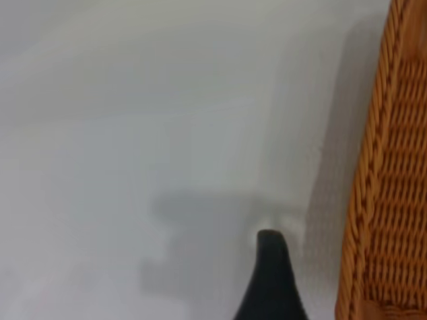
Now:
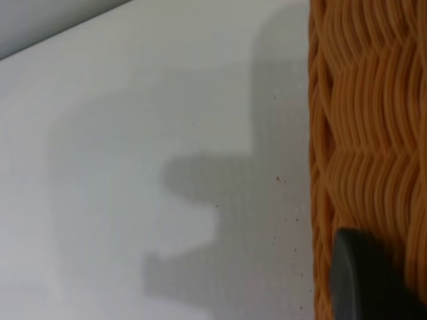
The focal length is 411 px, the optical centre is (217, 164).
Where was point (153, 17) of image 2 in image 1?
out of view
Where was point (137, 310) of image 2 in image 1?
[208, 130]
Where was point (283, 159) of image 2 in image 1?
[325, 47]
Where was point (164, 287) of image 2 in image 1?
[229, 118]
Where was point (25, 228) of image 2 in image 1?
[139, 65]
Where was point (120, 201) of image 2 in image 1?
[206, 58]
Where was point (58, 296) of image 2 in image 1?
[156, 113]
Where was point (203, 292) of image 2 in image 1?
[255, 125]
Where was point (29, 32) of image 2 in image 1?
out of view
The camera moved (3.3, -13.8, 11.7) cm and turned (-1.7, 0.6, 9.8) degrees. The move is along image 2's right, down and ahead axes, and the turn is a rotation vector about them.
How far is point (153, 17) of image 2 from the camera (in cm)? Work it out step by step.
In image 1: out of view, so can't triangulate
Depth by eye ≈ 30.2 cm
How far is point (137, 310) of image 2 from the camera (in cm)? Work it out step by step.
In image 1: (208, 130)
Lens distortion: small
With the camera's turn undone = (208, 130) rotated by (1.7, -0.6, -9.8) degrees = (197, 120)
Parallax in y = 120 − 310 = -190 px
Pixels from centre = 120 − 164 = -44 px
Depth = (focal length × move down − pixels from centre × move ahead) / parallax = (411 × (-13.8) − (-44) × 11.7) / (-190) = (-5671.8 − (-514.8)) / (-190) = -5157 / (-190) = 27.1 cm
